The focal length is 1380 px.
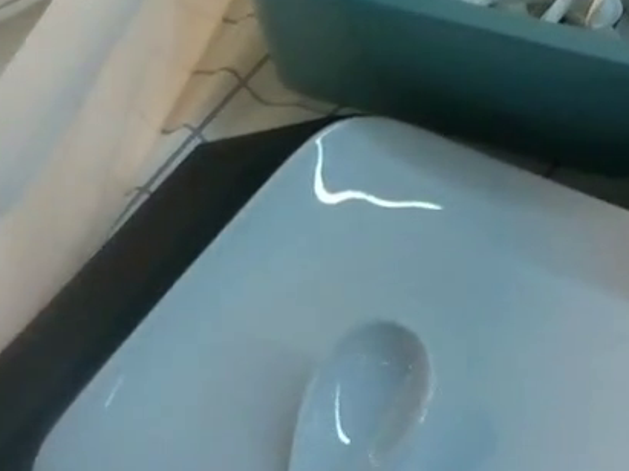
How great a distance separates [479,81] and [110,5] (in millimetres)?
163

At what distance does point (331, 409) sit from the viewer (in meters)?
0.499

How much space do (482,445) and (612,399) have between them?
5.3 cm

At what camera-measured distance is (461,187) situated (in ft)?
1.867

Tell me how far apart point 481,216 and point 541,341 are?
6.2 cm

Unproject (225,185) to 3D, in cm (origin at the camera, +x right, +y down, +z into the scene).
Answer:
(-3.7, -2.1, 57.7)

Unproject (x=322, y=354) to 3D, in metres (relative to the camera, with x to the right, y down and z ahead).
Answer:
(0.003, 0.045, 0.522)

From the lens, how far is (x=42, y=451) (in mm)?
486

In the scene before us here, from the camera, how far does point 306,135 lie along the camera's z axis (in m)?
0.604

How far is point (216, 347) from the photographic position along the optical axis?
0.521 meters

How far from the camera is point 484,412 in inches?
20.08

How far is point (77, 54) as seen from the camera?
18.24 inches

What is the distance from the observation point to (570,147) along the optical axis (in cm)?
59.1

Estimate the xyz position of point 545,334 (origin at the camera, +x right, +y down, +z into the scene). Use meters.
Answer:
(0.089, 0.038, 0.532)

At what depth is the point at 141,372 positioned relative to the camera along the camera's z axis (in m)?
0.508

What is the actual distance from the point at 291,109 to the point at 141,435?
0.632 feet
